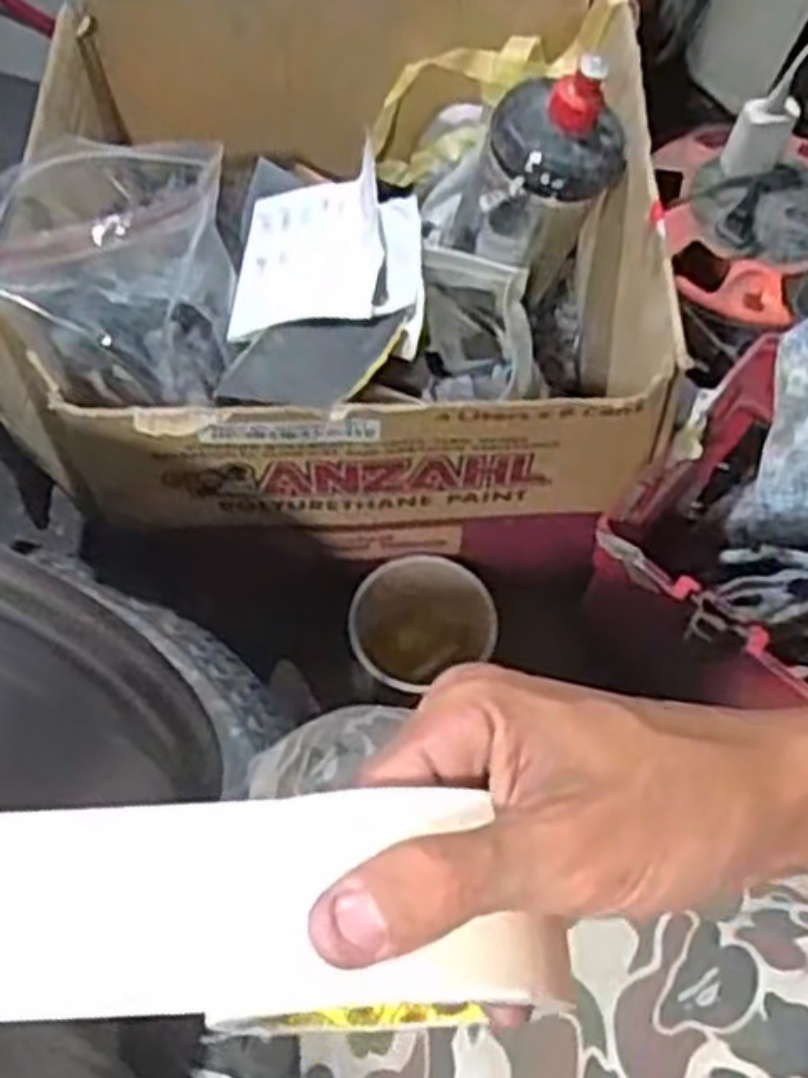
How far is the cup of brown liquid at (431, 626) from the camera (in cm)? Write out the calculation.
Endpoints: (346, 626), (498, 626)
Actual size: about 10.5 cm
Size in the image = 498 - 346 = 152 px
Focal length: about 1120 px
Distance = focal length * actual size / size in the image = 1120 * 10.5 / 152 = 77.4 cm
